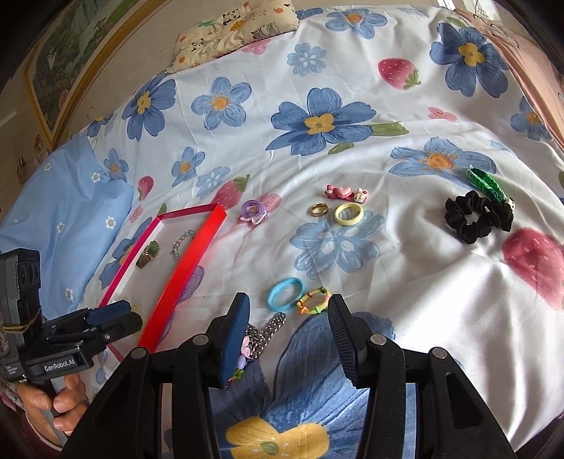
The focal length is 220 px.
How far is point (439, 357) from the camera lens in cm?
6.1

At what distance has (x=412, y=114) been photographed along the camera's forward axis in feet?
1.240

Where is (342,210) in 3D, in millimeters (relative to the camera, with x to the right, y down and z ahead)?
(71, -40, 269)

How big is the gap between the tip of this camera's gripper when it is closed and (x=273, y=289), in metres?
0.089

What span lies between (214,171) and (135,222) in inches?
13.66

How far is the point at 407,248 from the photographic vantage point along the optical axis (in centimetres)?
19.0

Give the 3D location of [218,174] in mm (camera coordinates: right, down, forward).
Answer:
(-180, -178, 539)

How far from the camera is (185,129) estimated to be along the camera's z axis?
0.562m

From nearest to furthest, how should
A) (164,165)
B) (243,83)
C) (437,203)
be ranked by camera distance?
(437,203) < (243,83) < (164,165)

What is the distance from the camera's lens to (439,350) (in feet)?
0.211

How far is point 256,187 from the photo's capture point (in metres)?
0.410

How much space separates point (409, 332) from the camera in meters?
0.118

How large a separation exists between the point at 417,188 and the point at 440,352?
22.7cm

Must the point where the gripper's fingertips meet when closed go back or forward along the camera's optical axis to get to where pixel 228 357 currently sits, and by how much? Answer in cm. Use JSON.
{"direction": "back", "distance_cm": 5.8}

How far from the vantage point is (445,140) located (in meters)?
0.283

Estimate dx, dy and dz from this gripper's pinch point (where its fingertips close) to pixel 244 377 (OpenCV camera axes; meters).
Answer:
(-0.036, 0.076, 0.025)

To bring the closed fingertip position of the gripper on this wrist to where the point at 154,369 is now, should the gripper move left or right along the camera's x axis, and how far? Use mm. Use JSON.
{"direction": "left", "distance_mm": 49}

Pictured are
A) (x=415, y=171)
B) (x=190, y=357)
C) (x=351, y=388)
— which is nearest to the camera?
(x=190, y=357)

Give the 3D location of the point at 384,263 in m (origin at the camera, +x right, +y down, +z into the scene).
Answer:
(0.093, 0.021, 0.190)

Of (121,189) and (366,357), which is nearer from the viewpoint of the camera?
(366,357)

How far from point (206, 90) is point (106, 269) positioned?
23.98 inches

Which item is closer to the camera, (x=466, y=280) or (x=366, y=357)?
(x=366, y=357)

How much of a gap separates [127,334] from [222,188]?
405 mm

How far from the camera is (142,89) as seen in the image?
0.499 metres

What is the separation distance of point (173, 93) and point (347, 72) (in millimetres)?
516

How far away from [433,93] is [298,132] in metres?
0.400

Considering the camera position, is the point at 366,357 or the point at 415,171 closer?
the point at 366,357
